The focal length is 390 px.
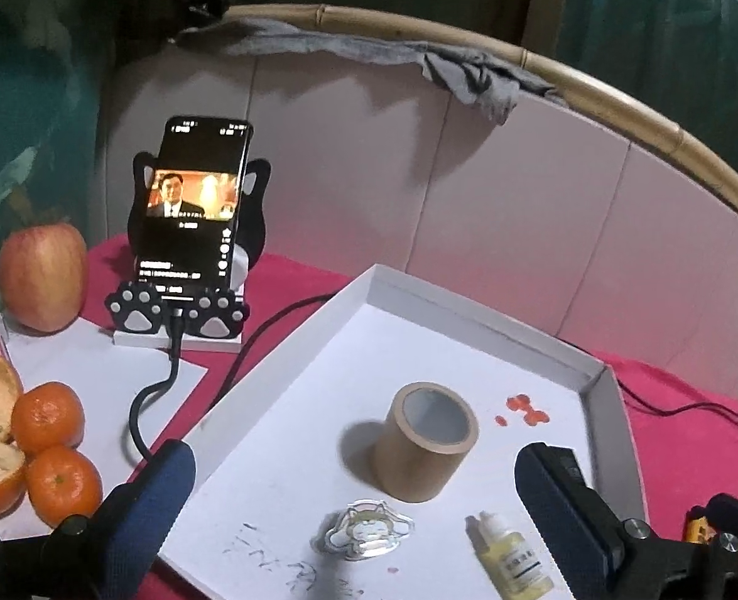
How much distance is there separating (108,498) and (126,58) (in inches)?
18.54

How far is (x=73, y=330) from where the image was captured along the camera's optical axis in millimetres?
238

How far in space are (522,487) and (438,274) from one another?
1.059 feet

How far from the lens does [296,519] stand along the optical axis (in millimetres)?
169

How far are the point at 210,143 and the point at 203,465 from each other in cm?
23.8

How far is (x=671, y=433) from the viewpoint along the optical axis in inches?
12.00

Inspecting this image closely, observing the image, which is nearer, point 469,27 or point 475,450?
point 475,450

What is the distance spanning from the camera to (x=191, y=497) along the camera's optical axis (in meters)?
0.162

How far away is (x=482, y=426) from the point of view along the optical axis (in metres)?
0.263

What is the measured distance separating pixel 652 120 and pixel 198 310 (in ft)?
1.642

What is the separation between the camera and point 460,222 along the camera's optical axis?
381 millimetres

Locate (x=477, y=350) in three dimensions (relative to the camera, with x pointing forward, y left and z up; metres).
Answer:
(0.352, -0.102, -0.046)

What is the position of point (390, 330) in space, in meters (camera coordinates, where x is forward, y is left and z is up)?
(0.346, -0.020, -0.027)

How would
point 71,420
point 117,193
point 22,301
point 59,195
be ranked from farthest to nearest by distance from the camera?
point 117,193 > point 59,195 > point 22,301 > point 71,420

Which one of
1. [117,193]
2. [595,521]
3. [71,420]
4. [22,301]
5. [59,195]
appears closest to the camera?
[595,521]

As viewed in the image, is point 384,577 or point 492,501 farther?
point 492,501

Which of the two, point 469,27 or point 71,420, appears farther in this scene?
point 469,27

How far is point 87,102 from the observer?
0.939 ft

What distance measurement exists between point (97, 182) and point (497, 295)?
47.7 centimetres

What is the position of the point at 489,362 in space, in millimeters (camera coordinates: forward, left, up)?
(339, -111, -56)

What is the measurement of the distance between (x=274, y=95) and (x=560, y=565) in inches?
16.14

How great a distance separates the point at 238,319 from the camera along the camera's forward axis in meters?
0.258

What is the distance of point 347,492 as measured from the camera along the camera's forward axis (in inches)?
7.53
